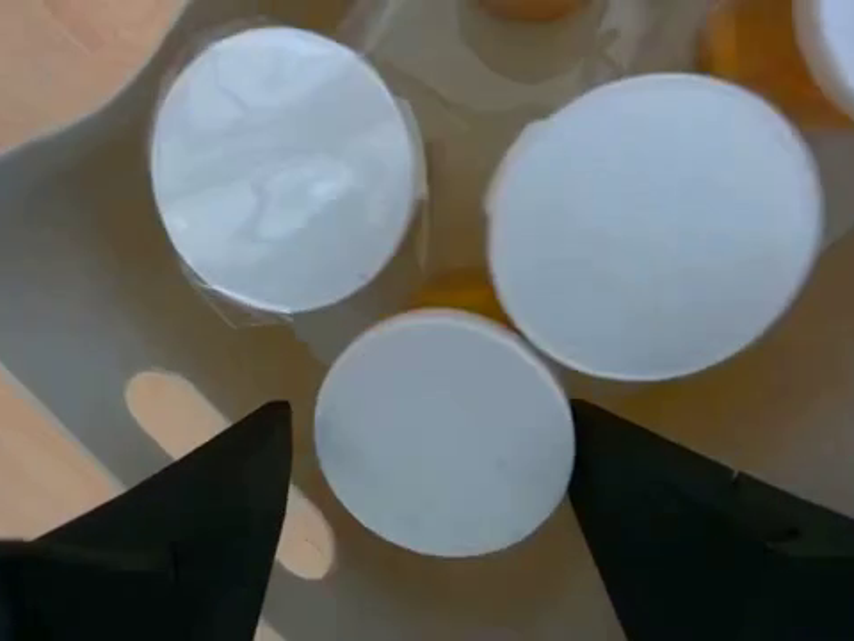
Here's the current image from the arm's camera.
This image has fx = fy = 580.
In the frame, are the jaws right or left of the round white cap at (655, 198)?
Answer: left
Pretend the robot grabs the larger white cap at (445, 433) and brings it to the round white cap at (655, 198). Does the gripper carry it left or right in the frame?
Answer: right
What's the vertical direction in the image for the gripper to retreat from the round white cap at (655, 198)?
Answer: down
